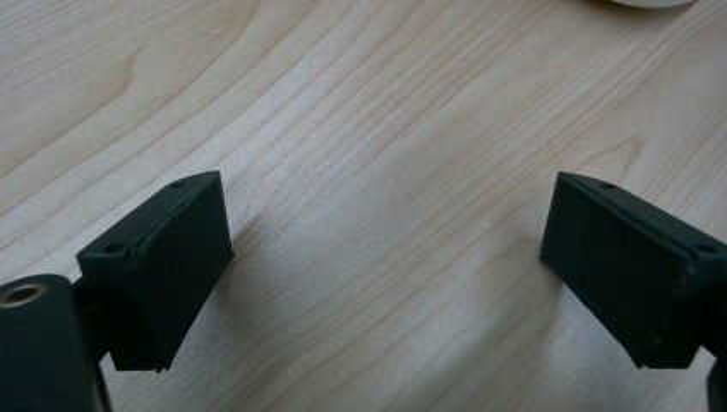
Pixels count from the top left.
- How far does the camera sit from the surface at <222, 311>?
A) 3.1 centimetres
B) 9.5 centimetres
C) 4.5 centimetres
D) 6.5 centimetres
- B
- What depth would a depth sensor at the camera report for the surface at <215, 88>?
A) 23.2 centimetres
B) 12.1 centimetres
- B
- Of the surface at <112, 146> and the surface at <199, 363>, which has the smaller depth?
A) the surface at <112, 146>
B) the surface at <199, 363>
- B
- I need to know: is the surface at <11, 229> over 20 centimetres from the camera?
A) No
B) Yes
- A
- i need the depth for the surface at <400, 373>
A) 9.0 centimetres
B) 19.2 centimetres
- A
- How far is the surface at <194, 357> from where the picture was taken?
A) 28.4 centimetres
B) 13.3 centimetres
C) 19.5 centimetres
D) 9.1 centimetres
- D
